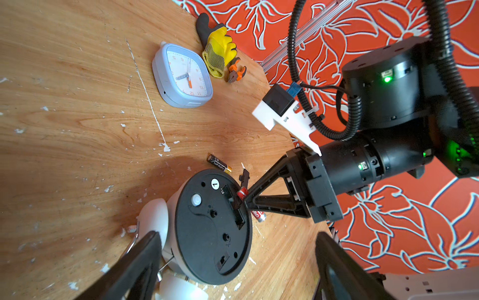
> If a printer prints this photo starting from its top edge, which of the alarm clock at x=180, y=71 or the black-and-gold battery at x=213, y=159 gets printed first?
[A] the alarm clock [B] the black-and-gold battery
[A] the alarm clock
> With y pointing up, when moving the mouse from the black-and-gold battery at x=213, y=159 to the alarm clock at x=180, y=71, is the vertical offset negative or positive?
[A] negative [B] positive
[B] positive
